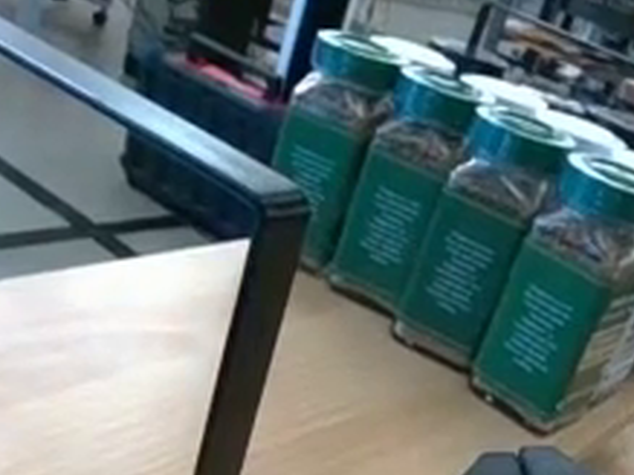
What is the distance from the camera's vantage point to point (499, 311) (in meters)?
0.38

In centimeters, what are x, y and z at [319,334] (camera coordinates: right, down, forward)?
(0.2, 4.2, 40.5)

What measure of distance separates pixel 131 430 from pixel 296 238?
199 mm

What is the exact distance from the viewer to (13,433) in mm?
295

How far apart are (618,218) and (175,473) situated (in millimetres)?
186

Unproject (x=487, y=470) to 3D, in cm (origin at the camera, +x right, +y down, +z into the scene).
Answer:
(1.7, 2.4, 9.2)

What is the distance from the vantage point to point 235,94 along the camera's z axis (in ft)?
8.06

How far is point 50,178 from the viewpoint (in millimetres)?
2624

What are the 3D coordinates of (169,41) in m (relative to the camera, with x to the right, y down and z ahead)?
(-0.522, -0.701, 3.575)

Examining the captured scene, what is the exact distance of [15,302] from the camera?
0.36 meters

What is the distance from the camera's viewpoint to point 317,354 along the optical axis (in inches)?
15.34

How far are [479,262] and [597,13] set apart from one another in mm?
3551

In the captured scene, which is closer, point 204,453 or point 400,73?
point 204,453

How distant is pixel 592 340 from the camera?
0.36 m

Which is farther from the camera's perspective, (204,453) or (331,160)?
(331,160)

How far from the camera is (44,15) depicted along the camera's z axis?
3.82m

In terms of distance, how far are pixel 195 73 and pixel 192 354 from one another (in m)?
2.26

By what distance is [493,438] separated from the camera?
0.37 meters

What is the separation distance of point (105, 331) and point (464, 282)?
14.5 centimetres

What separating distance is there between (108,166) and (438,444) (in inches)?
100.73
